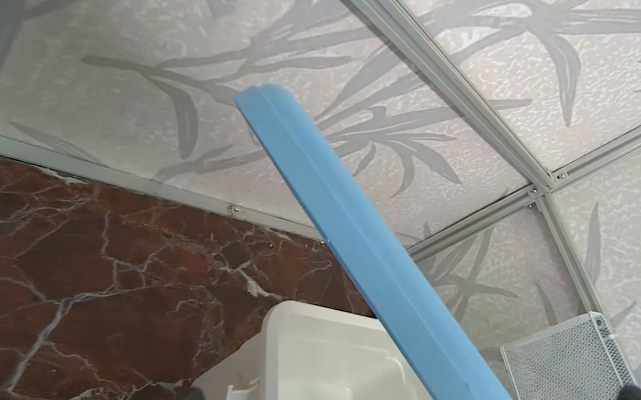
[request] the depth at the surface at (147, 273)?
a) 172 millimeters
b) 306 millimeters
c) 545 millimeters
d) 971 millimeters
[reply] c
[request] How far from the surface at (514, 152) is the surface at (486, 19)?
a) 175 millimeters
b) 255 millimeters
[reply] b
[request] what is distance between the surface at (555, 280) and the surface at (147, 273)
a) 1532 millimeters
b) 716 millimeters
c) 2241 millimeters
d) 1047 millimeters
[reply] b
[request] How much extra distance from the camera does the surface at (202, 151) have compared with the surface at (427, 56)?
a) 317 millimeters
b) 149 millimeters
c) 672 millimeters
[reply] b
[request] Can you tell if the surface at (39, 94) is closer to the camera than the surface at (514, 152)?
a) Yes
b) No
[reply] a
